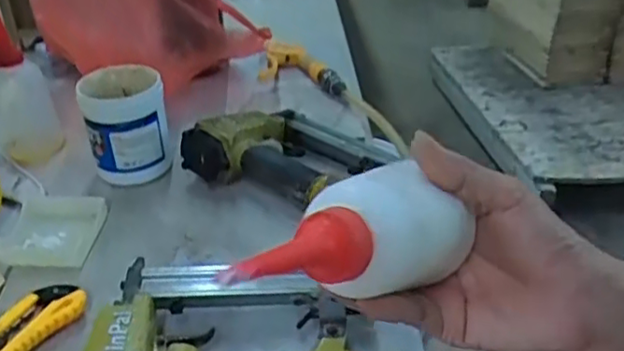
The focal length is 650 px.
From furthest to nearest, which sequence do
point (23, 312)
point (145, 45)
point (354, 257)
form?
point (145, 45) > point (23, 312) > point (354, 257)

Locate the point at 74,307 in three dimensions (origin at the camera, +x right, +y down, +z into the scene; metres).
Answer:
(-0.172, 0.096, 0.474)

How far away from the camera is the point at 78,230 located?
1.870 ft

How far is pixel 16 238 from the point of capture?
0.565 meters

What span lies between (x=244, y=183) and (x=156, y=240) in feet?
0.329

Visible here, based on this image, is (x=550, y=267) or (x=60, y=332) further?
(x=60, y=332)

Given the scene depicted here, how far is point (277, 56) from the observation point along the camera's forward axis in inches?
33.46

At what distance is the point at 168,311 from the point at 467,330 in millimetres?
230

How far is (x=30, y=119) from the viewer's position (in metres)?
0.687

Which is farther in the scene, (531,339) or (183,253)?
(183,253)

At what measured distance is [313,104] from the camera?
0.781 metres

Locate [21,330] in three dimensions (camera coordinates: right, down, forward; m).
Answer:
(-0.200, 0.107, 0.451)

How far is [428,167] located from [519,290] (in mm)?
77

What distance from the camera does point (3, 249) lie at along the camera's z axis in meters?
0.544

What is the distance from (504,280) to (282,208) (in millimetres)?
294

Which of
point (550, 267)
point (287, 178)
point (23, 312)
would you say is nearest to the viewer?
point (550, 267)

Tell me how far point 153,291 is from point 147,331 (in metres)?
0.047

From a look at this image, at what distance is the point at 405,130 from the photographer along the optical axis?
2.287m

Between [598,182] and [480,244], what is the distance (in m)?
1.464

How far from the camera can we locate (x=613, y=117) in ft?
6.041

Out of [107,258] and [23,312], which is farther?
[107,258]

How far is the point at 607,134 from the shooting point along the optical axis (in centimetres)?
177.2

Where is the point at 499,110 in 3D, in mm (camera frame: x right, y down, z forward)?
(533, -185, 1862)
